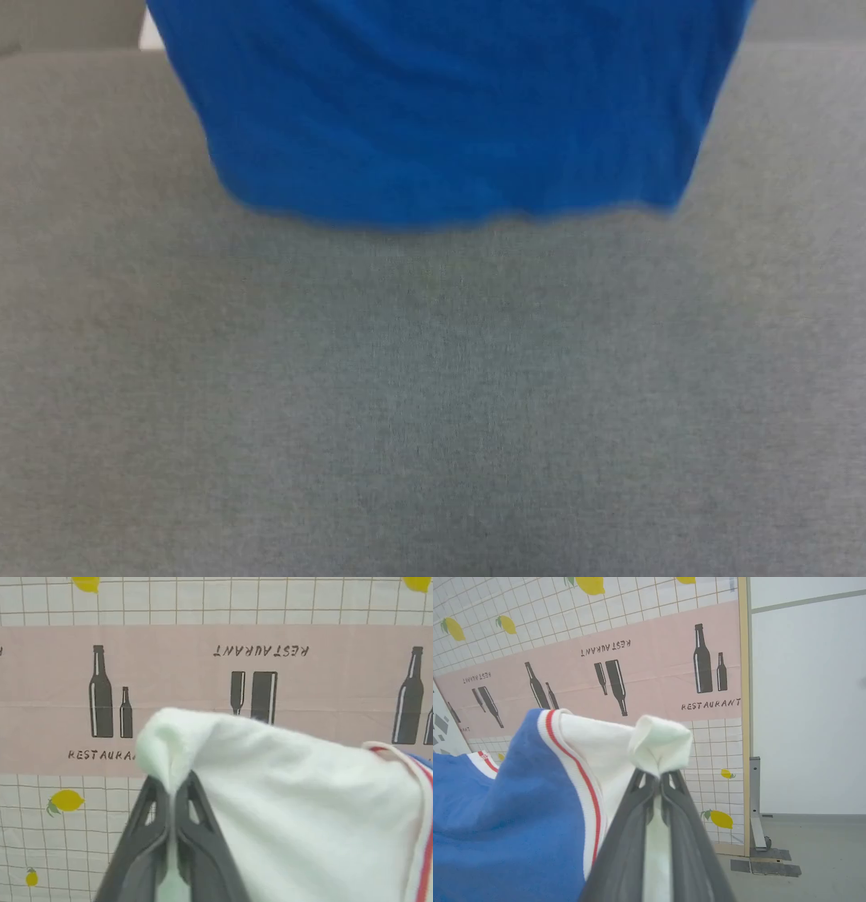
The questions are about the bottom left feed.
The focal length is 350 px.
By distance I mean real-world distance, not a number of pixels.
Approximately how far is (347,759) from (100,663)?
0.59 meters

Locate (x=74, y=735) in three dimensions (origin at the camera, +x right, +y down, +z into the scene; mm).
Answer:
(-286, -10, 663)

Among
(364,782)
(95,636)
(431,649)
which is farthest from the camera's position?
(431,649)

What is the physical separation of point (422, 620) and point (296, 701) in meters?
0.27

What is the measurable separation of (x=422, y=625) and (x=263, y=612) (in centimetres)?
29.2

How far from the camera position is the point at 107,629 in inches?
24.96

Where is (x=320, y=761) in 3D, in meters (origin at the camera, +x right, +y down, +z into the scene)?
(0.040, 0.009, 0.141)

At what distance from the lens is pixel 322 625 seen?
2.216 feet

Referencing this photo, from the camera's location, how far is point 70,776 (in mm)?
680

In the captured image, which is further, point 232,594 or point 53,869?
point 53,869

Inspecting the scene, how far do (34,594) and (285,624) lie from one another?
1.542 feet

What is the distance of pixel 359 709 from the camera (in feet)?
2.33

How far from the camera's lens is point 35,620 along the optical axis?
61.7cm

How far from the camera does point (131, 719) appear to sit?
2.189 ft

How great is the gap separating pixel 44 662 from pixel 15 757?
8.24 inches

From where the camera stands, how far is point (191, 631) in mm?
651

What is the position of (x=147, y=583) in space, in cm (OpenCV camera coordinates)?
(-12.7, -28.6, 62.7)

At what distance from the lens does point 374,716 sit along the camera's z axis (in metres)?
0.71

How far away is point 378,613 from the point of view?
683 mm

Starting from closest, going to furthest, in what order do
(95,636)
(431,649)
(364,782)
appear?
(364,782), (95,636), (431,649)

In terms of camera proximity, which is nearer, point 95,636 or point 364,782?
point 364,782

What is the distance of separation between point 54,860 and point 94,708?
36.2 cm
